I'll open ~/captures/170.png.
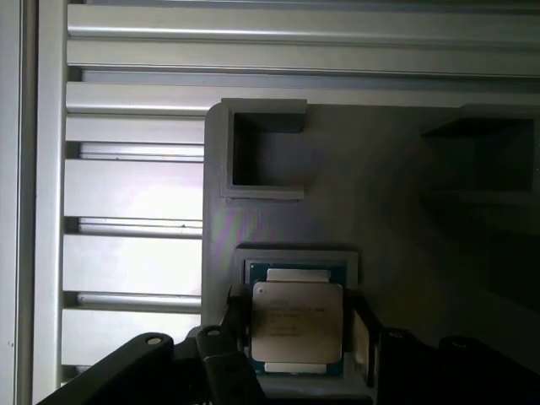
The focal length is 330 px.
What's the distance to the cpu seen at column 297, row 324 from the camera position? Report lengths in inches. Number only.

6.0

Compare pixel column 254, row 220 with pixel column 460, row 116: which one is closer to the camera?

pixel column 460, row 116

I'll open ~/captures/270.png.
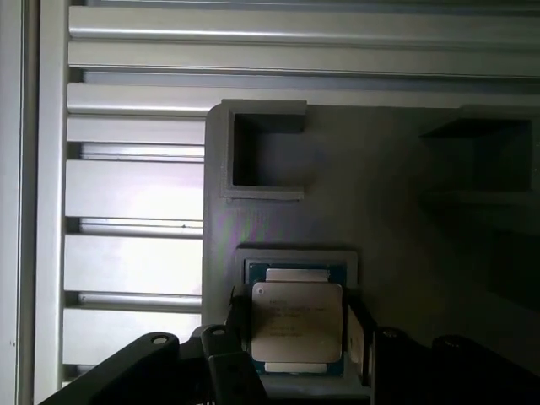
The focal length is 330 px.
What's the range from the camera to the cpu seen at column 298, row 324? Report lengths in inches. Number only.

6.1

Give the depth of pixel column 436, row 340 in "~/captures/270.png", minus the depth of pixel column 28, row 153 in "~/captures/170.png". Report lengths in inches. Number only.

-2.6

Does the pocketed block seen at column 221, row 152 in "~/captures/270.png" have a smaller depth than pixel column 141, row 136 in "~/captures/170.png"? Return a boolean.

True

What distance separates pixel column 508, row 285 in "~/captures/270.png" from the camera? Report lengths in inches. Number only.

6.2

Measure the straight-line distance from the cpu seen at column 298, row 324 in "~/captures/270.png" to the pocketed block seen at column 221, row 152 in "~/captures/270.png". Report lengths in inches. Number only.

3.4

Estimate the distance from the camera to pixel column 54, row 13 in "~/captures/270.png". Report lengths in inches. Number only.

6.8

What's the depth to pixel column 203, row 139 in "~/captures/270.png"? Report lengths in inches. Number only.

6.8

